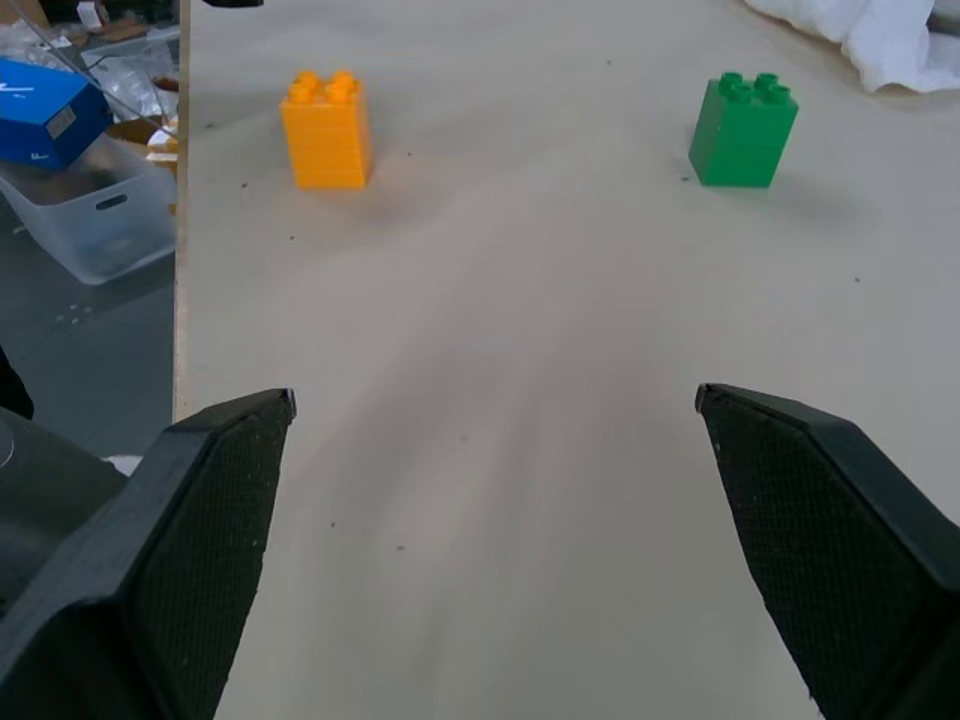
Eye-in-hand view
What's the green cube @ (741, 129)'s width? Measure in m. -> 0.041 m
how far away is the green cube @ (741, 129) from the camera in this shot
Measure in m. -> 0.255 m
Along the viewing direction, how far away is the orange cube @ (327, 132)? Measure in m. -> 0.250 m
